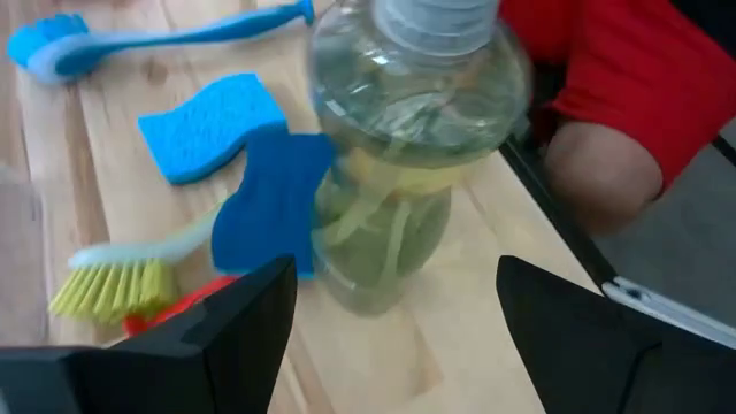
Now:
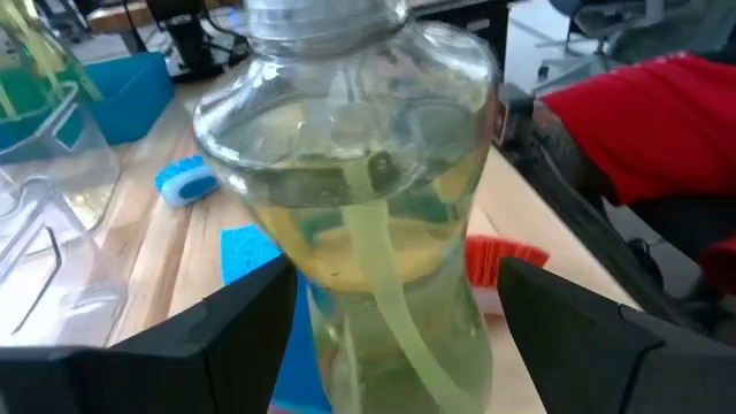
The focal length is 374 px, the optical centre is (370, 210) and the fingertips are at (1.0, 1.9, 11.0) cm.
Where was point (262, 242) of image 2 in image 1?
[192, 128]
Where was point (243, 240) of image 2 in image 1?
[170, 128]
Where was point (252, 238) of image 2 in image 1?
[178, 124]
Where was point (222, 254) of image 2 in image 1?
[148, 143]
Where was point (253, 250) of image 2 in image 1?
[187, 138]
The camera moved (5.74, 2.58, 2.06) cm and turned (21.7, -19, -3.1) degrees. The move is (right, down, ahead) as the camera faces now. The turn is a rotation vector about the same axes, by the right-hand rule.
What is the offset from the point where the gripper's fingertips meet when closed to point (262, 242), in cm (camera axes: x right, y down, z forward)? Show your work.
In image 1: (192, 128)
Lens distortion: small
Without the rotation = (192, 128) rotated by (-21.7, 19, 3.1) degrees = (330, 268)
Shift in x = 330 - 262 = 68 px
Pixels from centre = 330 - 370 = -40 px
Depth = (focal length * move right - pixels from centre * move ahead) / shift = (374 * 5.74 - (-40) * 2.06) / 68 = (2146.76 - (-82.4)) / 68 = 2229.16 / 68 = 32.8 cm
Right of the camera = (x - centre x) * depth / focal length = (262 - 370) * 32.8 / 374 = -9.5 cm
Down from the camera = (y - centre y) * depth / focal length = (242 - 210) * 32.8 / 374 = 2.8 cm
From the fingertips = (right, down, depth) - fingertips = (-9.5, 2.8, 32.8) - (1.0, 1.9, 11.0) = (-10.5, 0.9, 21.8) cm
Between the fingers? no
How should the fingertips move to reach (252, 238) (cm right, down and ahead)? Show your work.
In image 1: (178, 124)
Lens distortion: small
Without the rotation = (178, 124) rotated by (-21.7, 19, 3.1) degrees = (320, 264)
Shift in x = 320 - 252 = 68 px
Pixels from centre = 320 - 370 = -50 px
Depth = (focal length * move right - pixels from centre * move ahead) / shift = (374 * 5.74 - (-50) * 2.06) / 68 = (2146.76 - (-103)) / 68 = 2249.76 / 68 = 33.1 cm
Right of the camera = (x - centre x) * depth / focal length = (252 - 370) * 33.1 / 374 = -10.4 cm
Down from the camera = (y - centre y) * depth / focal length = (238 - 210) * 33.1 / 374 = 2.5 cm
From the fingertips = (right, down, depth) - fingertips = (-10.4, 2.5, 33.1) - (1.0, 1.9, 11.0) = (-11.4, 0.6, 22.1) cm
Between the fingers? no
